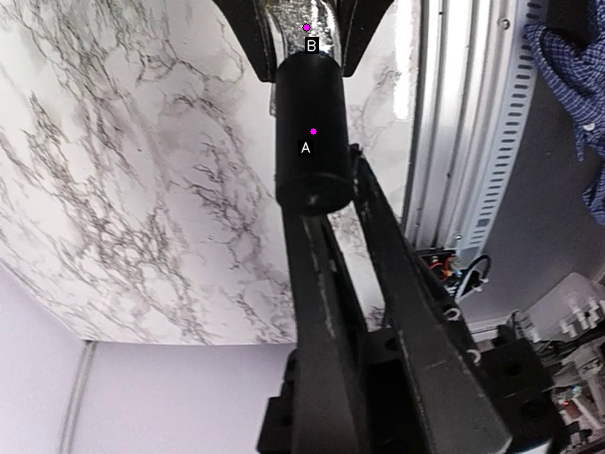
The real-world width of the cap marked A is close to 1.5 cm.
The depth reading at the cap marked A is 6.1 cm.
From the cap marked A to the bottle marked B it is 2.8 cm.
